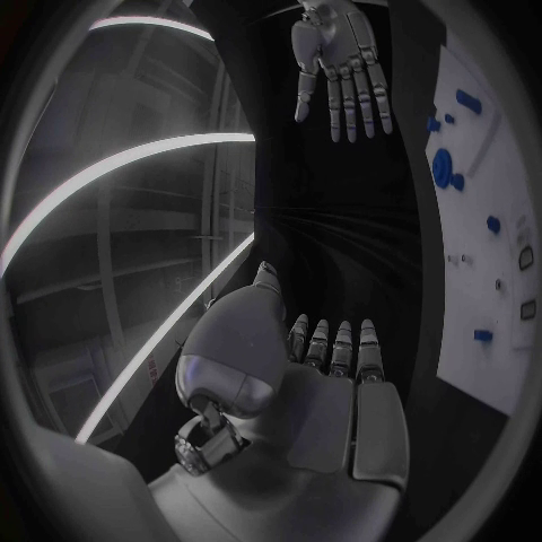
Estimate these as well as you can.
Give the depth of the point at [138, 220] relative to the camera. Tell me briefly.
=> The point at [138, 220] sits about 1.37 m away.
